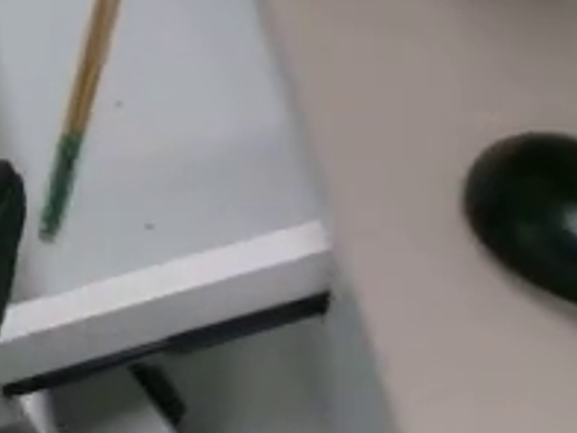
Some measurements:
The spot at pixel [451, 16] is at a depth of 25 cm.
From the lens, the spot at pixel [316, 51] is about 25 cm away.
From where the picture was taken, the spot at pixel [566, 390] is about 23 cm away.
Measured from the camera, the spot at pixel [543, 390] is 23 cm away.
